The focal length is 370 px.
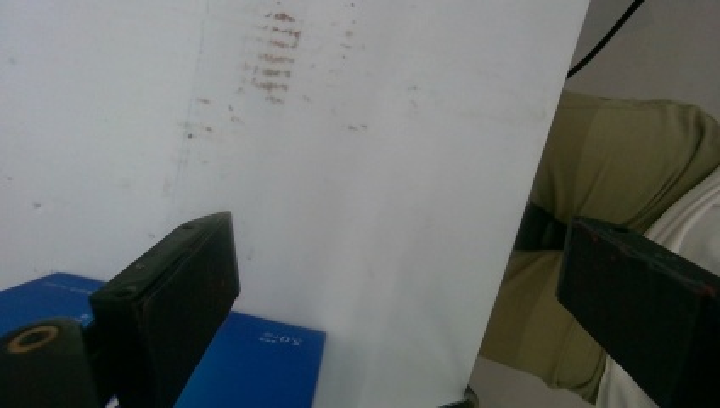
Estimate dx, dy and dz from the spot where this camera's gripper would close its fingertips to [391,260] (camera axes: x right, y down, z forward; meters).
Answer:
(0.018, 0.043, 0.210)

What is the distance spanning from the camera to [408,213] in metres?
0.318

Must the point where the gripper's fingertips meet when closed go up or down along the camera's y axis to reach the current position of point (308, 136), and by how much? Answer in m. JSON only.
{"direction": "up", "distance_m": 0.063}

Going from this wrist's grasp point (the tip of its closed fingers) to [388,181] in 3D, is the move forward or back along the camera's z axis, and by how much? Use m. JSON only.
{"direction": "forward", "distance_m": 0.202}

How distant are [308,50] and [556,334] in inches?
16.80

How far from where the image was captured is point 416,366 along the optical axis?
1.094 ft

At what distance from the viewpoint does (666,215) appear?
404 millimetres

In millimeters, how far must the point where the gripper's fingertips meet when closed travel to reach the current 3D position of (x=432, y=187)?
210

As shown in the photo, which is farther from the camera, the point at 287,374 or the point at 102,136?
the point at 102,136

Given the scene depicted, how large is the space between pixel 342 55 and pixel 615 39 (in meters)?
1.006

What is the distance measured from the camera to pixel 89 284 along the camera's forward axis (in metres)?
0.315

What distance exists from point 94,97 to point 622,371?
603 mm

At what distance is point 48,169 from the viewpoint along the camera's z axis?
0.316m

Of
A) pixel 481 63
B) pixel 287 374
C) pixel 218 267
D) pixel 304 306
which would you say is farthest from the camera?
pixel 304 306

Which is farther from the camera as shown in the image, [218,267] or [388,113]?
[388,113]

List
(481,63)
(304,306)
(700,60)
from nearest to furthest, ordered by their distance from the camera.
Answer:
(481,63) → (304,306) → (700,60)

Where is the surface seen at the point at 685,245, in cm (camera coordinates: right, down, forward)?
(34.1, 4.3, 38.0)

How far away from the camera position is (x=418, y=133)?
0.309 metres

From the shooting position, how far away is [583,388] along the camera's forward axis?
45.9cm

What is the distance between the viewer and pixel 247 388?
0.796ft

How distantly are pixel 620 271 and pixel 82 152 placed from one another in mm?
382

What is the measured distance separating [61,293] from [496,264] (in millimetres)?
362

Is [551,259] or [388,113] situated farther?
[551,259]

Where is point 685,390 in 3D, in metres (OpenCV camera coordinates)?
(0.057, 0.033, 0.064)

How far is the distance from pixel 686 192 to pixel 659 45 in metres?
0.818

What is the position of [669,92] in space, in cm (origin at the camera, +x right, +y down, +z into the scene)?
(83.5, -29.9, 97.8)

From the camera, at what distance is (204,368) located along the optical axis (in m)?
0.253
